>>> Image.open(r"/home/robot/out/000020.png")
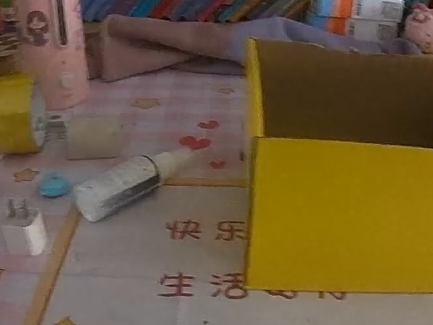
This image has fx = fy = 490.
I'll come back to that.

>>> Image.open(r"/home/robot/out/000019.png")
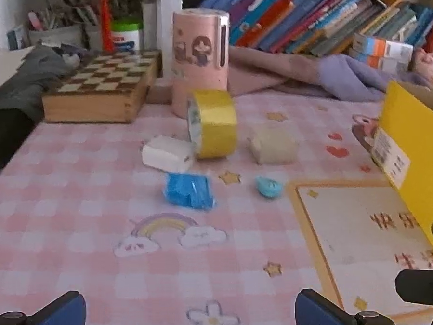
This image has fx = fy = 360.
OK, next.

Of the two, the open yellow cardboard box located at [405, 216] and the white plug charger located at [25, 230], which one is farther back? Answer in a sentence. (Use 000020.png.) The white plug charger sits farther back.
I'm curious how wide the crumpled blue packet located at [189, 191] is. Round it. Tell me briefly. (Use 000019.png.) About 2 inches.
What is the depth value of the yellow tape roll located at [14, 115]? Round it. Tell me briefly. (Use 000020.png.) About 17 inches from the camera.
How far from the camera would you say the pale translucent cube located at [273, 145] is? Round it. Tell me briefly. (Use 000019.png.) Roughly 17 inches from the viewpoint.
